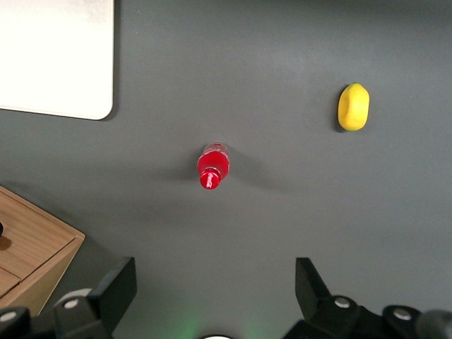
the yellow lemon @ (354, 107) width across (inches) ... 2.2
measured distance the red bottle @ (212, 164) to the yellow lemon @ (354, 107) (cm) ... 27.5
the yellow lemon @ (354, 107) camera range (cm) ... 47.5
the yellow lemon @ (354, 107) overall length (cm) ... 8.6
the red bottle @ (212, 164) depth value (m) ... 0.402
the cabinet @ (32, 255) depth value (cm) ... 47.7
